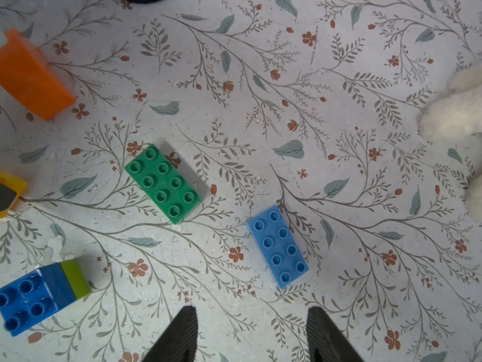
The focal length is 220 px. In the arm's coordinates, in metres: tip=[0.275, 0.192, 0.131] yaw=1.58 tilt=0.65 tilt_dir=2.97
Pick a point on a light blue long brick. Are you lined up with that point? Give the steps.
Light blue long brick: at (277, 245)
Going straight down, the gripper lands at: (235, 273)
Error right in the picture: about 0.037 m
Error up in the picture: about 0.025 m
Picture right, in the arm's axes = (cos(yaw), sin(yaw)) = (cos(1.58), sin(1.58)) = (-0.009, 1.000)
Picture up, in the arm's axes = (-sin(yaw), cos(yaw)) = (-1.000, -0.009)
Move = error right * picture right + error up * picture up = 0.037 * (-0.009, 1.000) + 0.025 * (-1.000, -0.009) = (-0.025, 0.037) m
Goal = tip + move = (0.275, 0.192) + (-0.025, 0.037) = (0.250, 0.229) m
Distance to move = sqrt((-0.025)^2 + 0.037^2) = 0.045 m
Lined up (within 0.02 m)? 0.045 >= 0.02, so no
